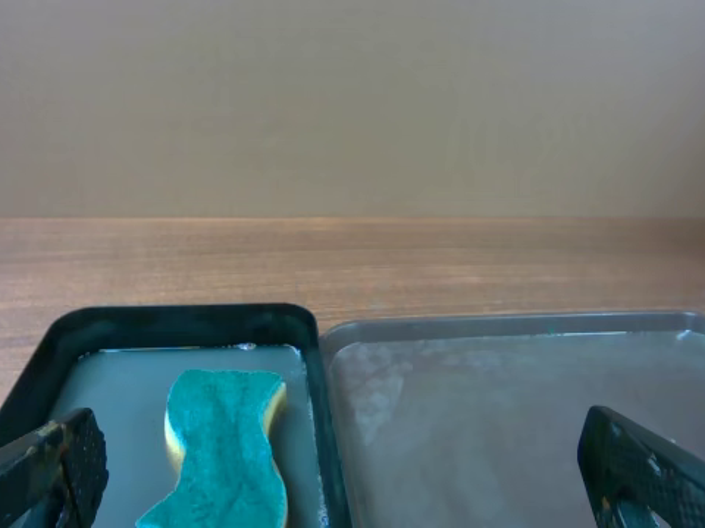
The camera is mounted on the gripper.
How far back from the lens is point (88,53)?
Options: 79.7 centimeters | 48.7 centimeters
48.7 centimeters
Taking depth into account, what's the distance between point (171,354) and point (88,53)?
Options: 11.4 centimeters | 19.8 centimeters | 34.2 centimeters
34.2 centimeters
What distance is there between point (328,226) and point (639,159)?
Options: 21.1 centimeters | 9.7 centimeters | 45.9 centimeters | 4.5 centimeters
45.9 centimeters
